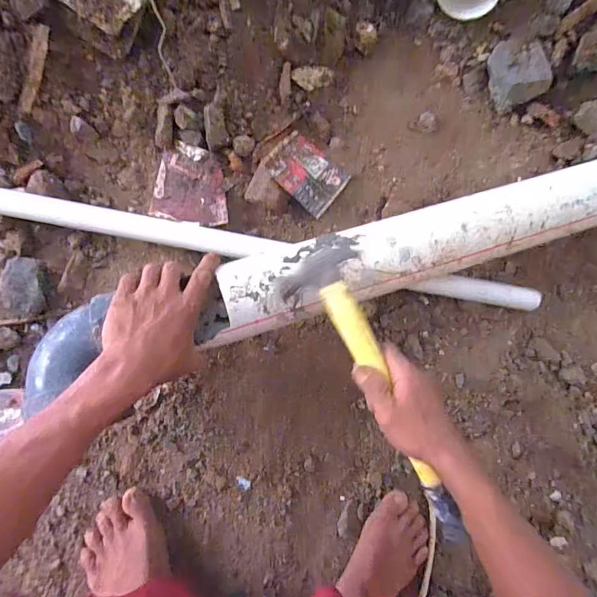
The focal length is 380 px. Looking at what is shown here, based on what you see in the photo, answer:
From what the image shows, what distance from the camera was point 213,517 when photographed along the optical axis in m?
0.49

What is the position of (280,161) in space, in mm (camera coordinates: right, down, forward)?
(-24, -189, 547)

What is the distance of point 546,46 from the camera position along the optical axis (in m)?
0.61

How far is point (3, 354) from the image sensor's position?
51.1cm

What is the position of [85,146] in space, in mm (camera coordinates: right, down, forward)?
(-281, -199, 532)

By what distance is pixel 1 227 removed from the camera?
1.747 ft

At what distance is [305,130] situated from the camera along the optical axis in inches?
22.83

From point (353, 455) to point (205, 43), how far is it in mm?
589

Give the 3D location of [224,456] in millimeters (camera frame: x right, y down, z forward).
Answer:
(-101, 219, 513)

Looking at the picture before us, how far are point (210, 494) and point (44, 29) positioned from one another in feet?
2.03

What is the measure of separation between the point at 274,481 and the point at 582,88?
0.78 metres

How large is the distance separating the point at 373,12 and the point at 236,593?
86.7 centimetres

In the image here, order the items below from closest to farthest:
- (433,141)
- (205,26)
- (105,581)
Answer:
1. (105,581)
2. (205,26)
3. (433,141)

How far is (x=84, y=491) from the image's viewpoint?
491 millimetres

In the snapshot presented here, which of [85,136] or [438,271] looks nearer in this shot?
[438,271]

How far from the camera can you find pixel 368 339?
0.37m

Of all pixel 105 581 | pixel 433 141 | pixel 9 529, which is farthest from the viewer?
pixel 433 141

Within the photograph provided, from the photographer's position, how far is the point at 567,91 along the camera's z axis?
24.32 inches

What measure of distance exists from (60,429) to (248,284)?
0.688ft

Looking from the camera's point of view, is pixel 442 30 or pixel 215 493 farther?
pixel 442 30

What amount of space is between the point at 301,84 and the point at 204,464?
560 millimetres

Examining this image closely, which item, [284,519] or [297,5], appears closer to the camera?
[284,519]

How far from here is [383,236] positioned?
44.4cm
